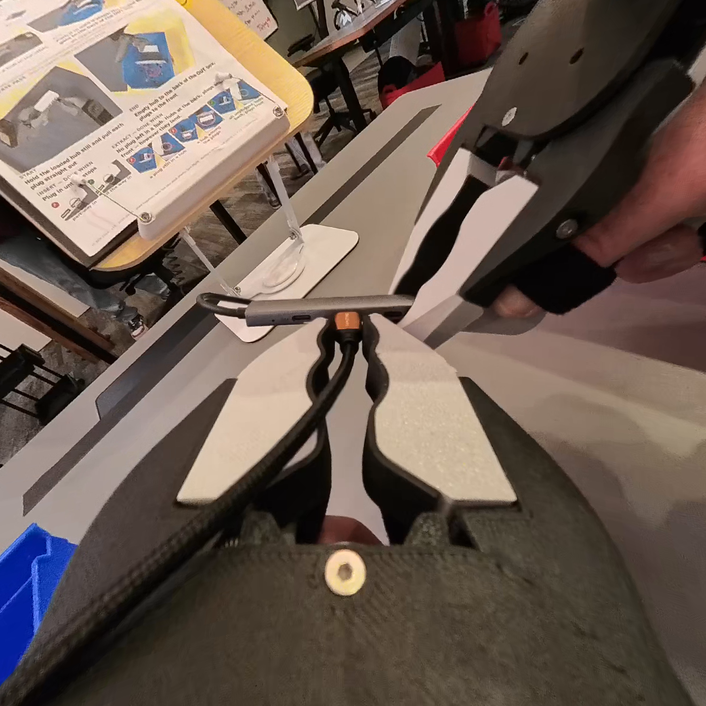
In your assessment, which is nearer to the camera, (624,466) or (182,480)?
(182,480)

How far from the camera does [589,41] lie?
0.296 ft

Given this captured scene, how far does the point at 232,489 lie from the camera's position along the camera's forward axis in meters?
0.064

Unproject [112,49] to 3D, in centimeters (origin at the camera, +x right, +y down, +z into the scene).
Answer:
(-27.0, -33.9, 35.1)

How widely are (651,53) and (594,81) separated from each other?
0.049ft

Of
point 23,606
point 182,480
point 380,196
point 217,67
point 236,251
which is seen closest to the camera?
point 182,480

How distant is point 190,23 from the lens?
1.225 ft

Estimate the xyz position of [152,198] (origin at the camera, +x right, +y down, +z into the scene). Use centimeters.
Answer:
(-21.0, -16.2, 33.1)

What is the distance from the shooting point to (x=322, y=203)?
601 mm

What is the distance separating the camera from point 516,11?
3.099m

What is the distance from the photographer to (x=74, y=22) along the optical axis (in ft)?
1.167

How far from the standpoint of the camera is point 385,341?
10.9cm

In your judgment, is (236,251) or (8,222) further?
(8,222)

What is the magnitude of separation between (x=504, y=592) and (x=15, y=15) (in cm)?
71.7

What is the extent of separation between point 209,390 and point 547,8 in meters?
0.417

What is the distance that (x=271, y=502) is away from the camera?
0.065 metres

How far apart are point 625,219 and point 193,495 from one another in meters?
0.140

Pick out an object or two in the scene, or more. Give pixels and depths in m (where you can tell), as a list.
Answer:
- white-based stand (295, 265): 0.477 m
- free oval port (301, 318)
- black braided usb-c cable (329, 396)
- instruction sheet (86, 97): 0.338 m
